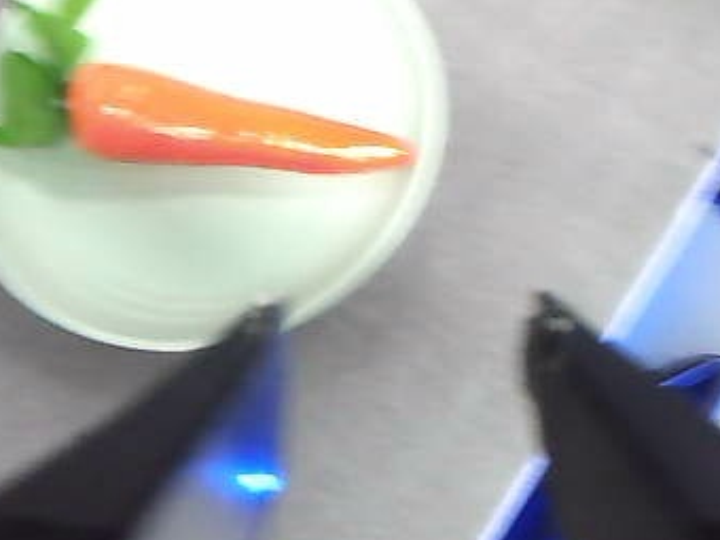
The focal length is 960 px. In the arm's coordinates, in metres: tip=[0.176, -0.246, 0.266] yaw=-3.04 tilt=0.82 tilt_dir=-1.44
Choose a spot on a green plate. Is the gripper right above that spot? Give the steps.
Green plate: pixel (172, 257)
Spot straight below the gripper: (430, 507)
Error right in the picture ≈ -0.107 m
Error up in the picture ≈ 0.099 m
Picture right, in the arm's axes = (cos(yaw), sin(yaw)) = (cos(-3.04), sin(-3.04)) = (-0.995, -0.101)
Picture up, in the arm's axes = (-sin(yaw), cos(yaw)) = (0.101, -0.995)
Move = error right * picture right + error up * picture up = -0.107 * (-0.995, -0.101) + 0.099 * (0.101, -0.995) = (0.116, -0.088) m
Goal = tip + move = (0.176, -0.246) + (0.116, -0.088) = (0.292, -0.334) m
Length of the move = sqrt(0.116^2 + (-0.088)^2) = 0.146 m
Lined up (within 0.02 m)? 0.146 >= 0.02, so no
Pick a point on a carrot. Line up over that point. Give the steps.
Carrot: pixel (236, 121)
Spot straight below the gripper: (430, 507)
Error right in the picture ≈ -0.079 m
Error up in the picture ≈ 0.150 m
Picture right, in the arm's axes = (cos(yaw), sin(yaw)) = (cos(-3.04), sin(-3.04)) = (-0.995, -0.101)
Picture up, in the arm's axes = (-sin(yaw), cos(yaw)) = (0.101, -0.995)
Move = error right * picture right + error up * picture up = -0.079 * (-0.995, -0.101) + 0.150 * (0.101, -0.995) = (0.094, -0.141) m
Goal = tip + move = (0.176, -0.246) + (0.094, -0.141) = (0.270, -0.387) m
Length of the move = sqrt(0.094^2 + (-0.141)^2) = 0.169 m
Lined up to begin with (within 0.02 m)? 0.169 >= 0.02, so no
